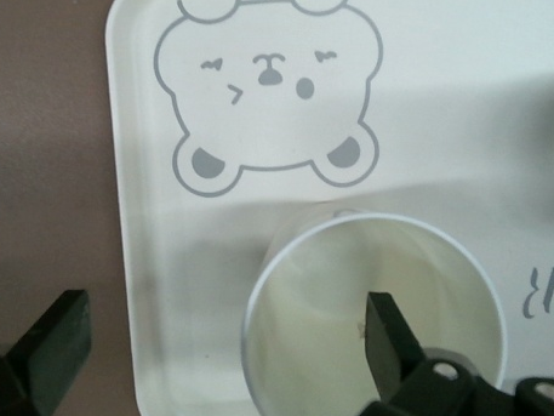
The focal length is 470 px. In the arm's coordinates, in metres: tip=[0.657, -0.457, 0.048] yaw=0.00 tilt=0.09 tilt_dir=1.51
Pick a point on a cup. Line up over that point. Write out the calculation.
Cup: at (306, 368)
Spot straight below the gripper: (234, 275)
Error right in the image: about 0.029 m
Error up in the image: about -0.031 m
Image right, in the arm's axes = (cos(yaw), sin(yaw)) = (cos(0.00), sin(0.00)) = (1.000, 0.000)
Image up, in the arm's axes = (-sin(yaw), cos(yaw)) = (0.000, 1.000)
Move = error right * image right + error up * image up = 0.029 * (1.000, 0.000) + (-0.031) * (0.000, 1.000) = (0.029, -0.031) m
Goal = tip + move = (0.657, -0.457) + (0.029, -0.031) = (0.686, -0.488) m
Length of the move = sqrt(0.029^2 + (-0.031)^2) = 0.042 m
Already lined up (within 0.02 m)? 0.042 >= 0.02, so no
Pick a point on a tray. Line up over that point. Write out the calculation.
Tray: at (449, 79)
Spot straight below the gripper: (234, 275)
Error right in the image: about 0.100 m
Error up in the image: about 0.088 m
Image right, in the arm's axes = (cos(yaw), sin(yaw)) = (cos(0.00), sin(0.00)) = (1.000, 0.000)
Image up, in the arm's axes = (-sin(yaw), cos(yaw)) = (0.000, 1.000)
Move = error right * image right + error up * image up = 0.100 * (1.000, 0.000) + 0.088 * (0.000, 1.000) = (0.100, 0.088) m
Goal = tip + move = (0.657, -0.457) + (0.100, 0.088) = (0.757, -0.369) m
Length of the move = sqrt(0.100^2 + 0.088^2) = 0.133 m
Already lined up (within 0.02 m)? 0.133 >= 0.02, so no
